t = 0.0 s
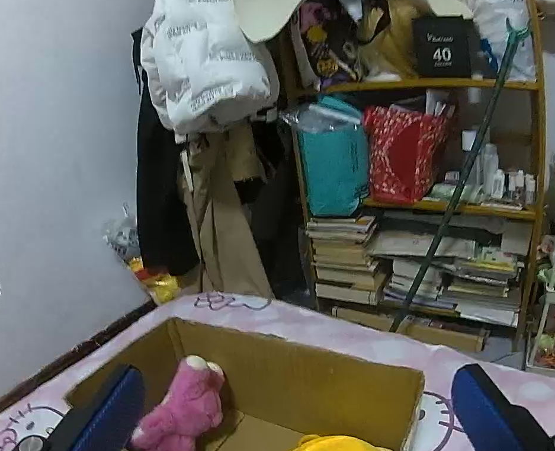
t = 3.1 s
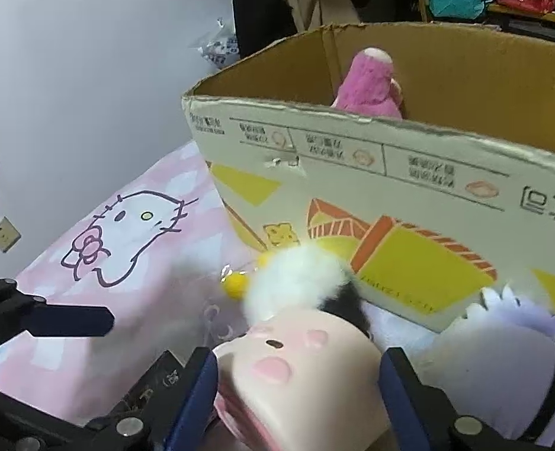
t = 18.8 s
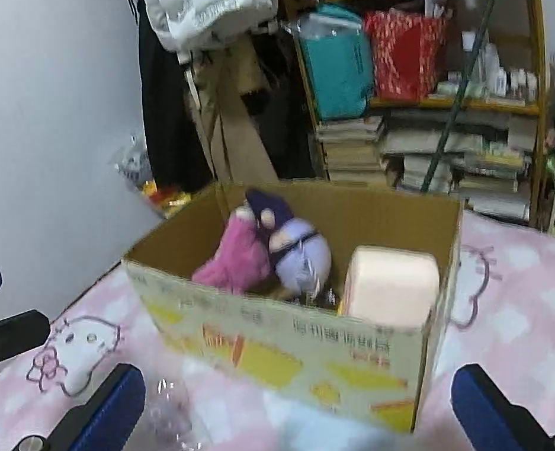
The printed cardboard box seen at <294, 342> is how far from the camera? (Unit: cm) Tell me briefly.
Looks like 20.8 cm.
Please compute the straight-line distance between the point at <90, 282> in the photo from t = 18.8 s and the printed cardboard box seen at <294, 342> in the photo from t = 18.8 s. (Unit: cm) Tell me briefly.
It comes to 121.7 cm.
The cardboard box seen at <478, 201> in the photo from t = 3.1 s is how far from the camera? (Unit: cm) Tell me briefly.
9.9 cm from the camera.
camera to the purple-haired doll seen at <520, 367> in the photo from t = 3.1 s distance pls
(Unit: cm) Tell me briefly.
Its depth is about 9.1 cm.
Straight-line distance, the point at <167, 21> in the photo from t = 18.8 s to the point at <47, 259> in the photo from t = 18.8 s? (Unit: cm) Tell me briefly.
approx 83.3 cm
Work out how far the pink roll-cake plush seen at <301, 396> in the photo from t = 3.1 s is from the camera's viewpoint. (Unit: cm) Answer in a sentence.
The camera is 10.5 cm from the pink roll-cake plush seen at <301, 396> in the photo from t = 3.1 s.
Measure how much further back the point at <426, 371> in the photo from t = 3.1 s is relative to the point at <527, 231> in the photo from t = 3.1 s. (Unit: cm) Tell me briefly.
Roughly 2.2 cm.
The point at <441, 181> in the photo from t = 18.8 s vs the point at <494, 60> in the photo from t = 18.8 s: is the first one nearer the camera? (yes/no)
No
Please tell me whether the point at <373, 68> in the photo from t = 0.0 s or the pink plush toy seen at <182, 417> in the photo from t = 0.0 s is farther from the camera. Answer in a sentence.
The point at <373, 68> in the photo from t = 0.0 s is deeper.
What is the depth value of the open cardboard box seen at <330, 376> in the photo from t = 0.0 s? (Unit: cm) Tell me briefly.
I'd say 26.4 cm.
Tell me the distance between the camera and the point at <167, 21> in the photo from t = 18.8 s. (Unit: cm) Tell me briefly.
Roughly 80.9 cm from the viewpoint.
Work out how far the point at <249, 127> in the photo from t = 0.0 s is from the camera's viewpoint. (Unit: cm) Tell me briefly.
About 111.0 cm from the camera.
